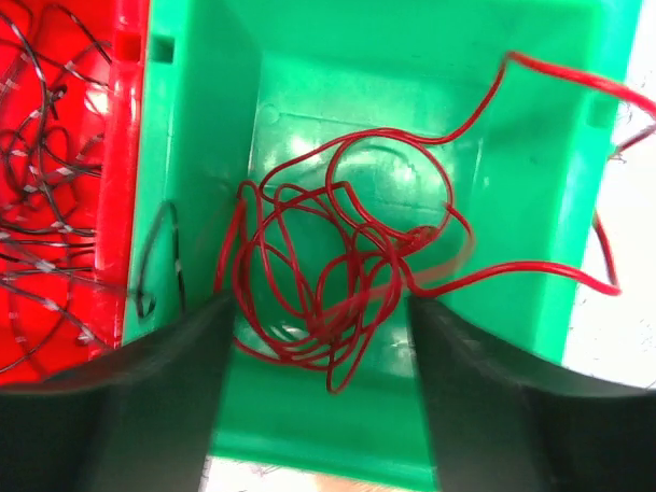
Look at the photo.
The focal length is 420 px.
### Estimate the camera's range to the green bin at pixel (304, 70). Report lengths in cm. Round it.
I'd estimate 18 cm.

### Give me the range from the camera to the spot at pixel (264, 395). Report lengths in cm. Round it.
I'd say 18 cm.

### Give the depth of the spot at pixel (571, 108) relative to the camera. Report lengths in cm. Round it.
Depth: 11 cm.

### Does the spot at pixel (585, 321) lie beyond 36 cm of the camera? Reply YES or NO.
NO

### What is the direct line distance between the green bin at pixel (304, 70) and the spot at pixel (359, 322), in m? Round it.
Around 0.11 m, point to point.

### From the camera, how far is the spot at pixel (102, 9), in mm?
Close to 176 mm.

